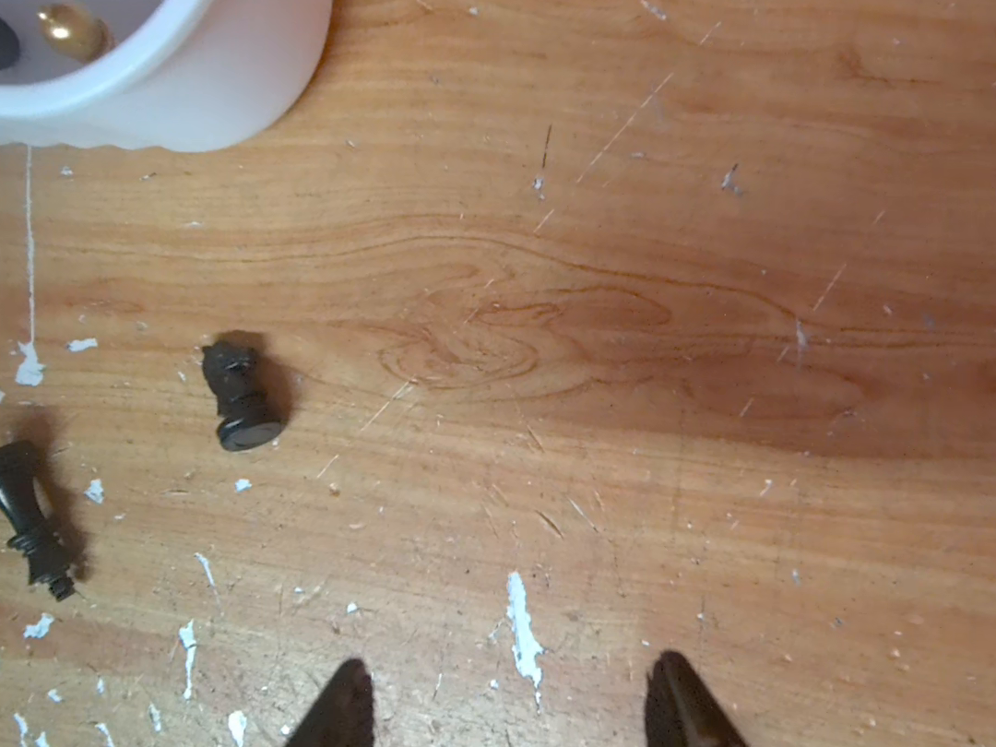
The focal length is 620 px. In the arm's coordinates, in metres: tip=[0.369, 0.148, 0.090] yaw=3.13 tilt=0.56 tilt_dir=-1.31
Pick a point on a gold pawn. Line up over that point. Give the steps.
Gold pawn: at (76, 33)
Where the gripper would land: (564, 554)
Gap right in the image ≈ -0.121 m
Gap up in the image ≈ 0.126 m
Image right, in the arm's axes = (cos(yaw), sin(yaw)) = (cos(3.13), sin(3.13)) = (-1.000, 0.012)
Image up, in the arm's axes = (-sin(yaw), cos(yaw)) = (-0.012, -1.000)
Move = gap right · image right + gap up · image up = -0.121 · (-1.000, 0.012) + 0.126 · (-0.012, -1.000) = (0.119, -0.127) m
Goal = tip + move = (0.369, 0.148) + (0.119, -0.127) = (0.488, 0.021) m
Distance to move = √(0.119² + (-0.127)²) = 0.174 m
Lined up before the move (within 0.02 m)? 0.174 ≥ 0.02, so no
